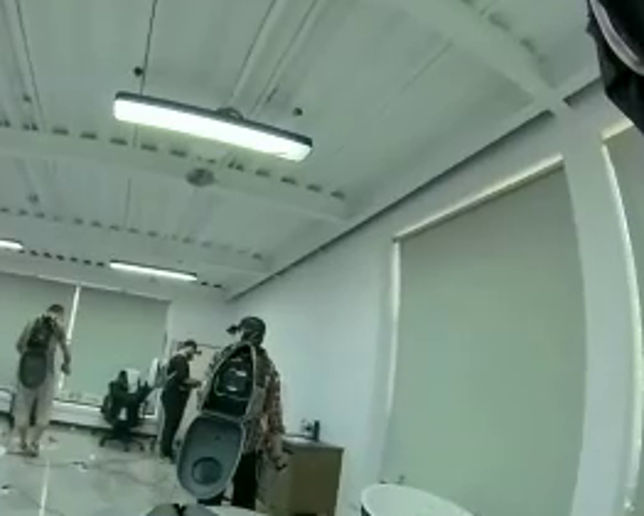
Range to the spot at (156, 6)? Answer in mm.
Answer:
around 1678 mm
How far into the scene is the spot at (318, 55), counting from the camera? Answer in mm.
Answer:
around 2123 mm
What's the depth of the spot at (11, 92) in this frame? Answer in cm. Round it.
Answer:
around 195 cm
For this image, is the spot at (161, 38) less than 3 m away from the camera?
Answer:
yes
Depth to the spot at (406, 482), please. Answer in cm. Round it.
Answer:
around 262 cm
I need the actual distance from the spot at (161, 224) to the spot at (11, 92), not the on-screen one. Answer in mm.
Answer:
around 2377 mm
